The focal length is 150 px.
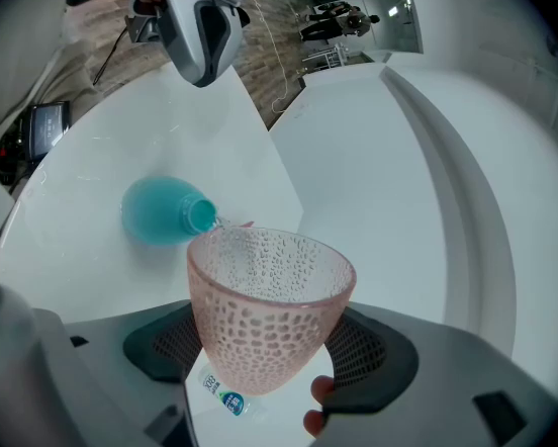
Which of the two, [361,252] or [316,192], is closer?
[361,252]

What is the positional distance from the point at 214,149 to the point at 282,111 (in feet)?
6.249

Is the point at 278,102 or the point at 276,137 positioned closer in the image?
the point at 276,137

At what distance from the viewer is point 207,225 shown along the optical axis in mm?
105

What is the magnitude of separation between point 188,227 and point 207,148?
0.207m

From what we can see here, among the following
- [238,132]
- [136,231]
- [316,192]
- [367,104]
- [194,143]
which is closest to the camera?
[136,231]

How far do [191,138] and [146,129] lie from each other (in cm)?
7.4

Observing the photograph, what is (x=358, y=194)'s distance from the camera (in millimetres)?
652

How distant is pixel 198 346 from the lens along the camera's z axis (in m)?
0.066

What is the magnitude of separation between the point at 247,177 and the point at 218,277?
28.1 cm

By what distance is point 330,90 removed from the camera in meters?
1.675

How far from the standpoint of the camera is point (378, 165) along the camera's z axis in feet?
2.291

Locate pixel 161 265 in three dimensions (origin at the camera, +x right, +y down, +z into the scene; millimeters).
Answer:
(-177, 64, 188)

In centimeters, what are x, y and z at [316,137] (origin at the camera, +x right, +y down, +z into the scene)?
(29.4, -65.3, 106.1)

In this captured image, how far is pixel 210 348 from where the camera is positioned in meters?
0.061

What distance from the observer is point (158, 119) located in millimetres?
155

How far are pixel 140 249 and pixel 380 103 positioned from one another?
6.058 ft

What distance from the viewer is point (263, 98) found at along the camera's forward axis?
4.442 ft

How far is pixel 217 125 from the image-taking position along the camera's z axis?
9.67 inches

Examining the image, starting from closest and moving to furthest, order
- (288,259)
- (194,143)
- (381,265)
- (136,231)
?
(288,259) < (136,231) < (194,143) < (381,265)

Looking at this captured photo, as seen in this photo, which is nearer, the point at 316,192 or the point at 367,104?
the point at 316,192

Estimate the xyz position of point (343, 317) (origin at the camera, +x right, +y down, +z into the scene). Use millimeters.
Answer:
(32, 45, 65)

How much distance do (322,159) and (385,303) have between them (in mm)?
808
